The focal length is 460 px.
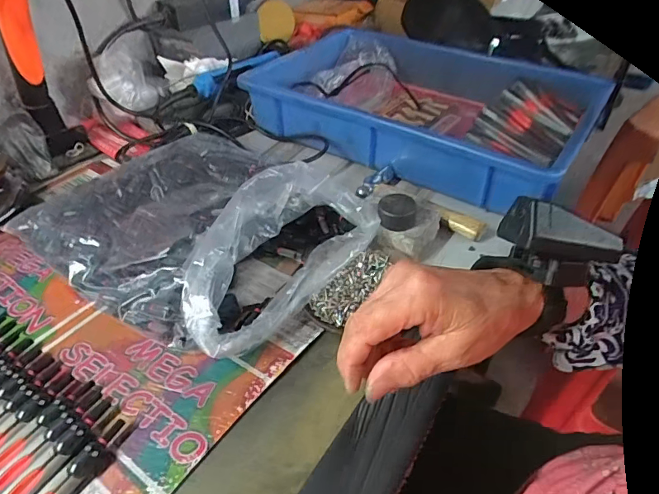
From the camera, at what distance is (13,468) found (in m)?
0.31

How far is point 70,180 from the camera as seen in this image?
1.947 ft

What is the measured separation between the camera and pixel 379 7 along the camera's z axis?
97.4 cm

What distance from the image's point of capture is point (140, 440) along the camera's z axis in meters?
0.33

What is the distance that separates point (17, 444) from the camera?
32.3 centimetres

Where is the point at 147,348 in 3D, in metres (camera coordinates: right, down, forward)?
(-0.155, 0.086, 0.396)

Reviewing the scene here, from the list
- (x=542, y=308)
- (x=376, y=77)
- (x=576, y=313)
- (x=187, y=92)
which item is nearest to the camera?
(x=542, y=308)

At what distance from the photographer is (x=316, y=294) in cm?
41.5

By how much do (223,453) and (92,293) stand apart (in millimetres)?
206

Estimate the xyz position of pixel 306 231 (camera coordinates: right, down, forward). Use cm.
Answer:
(-2.4, -1.6, 50.2)

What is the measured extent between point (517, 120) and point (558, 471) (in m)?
0.40

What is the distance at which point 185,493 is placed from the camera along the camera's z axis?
0.999 feet

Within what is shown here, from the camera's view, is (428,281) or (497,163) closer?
(428,281)

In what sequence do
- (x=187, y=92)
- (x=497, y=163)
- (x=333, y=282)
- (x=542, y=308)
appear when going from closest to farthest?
(x=542, y=308) → (x=333, y=282) → (x=497, y=163) → (x=187, y=92)

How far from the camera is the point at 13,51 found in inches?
21.00

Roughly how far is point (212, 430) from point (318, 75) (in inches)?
22.60

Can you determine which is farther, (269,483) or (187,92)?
(187,92)

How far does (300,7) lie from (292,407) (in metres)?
0.95

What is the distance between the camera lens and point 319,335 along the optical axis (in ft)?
1.31

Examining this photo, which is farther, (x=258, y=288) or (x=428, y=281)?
(x=258, y=288)

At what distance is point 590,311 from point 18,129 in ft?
2.13

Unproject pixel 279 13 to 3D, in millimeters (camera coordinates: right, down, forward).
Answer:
(-91, -426, 850)

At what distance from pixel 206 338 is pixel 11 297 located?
221 millimetres
